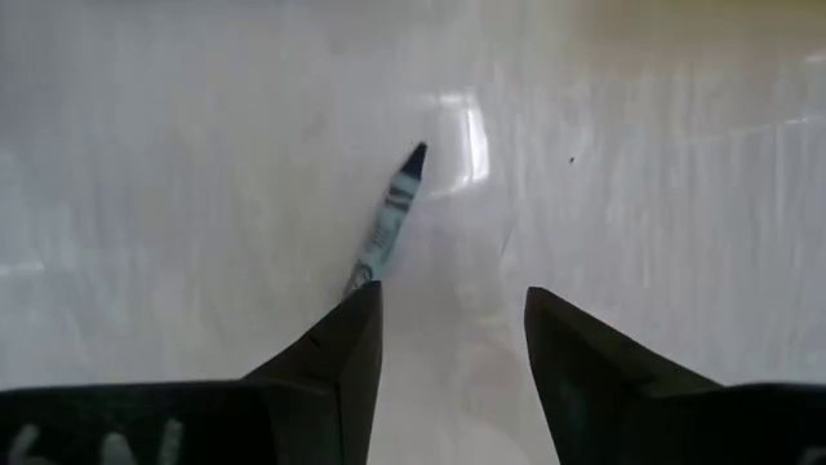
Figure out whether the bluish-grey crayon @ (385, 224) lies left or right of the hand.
left
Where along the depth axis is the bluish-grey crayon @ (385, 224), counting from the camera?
14.4 cm
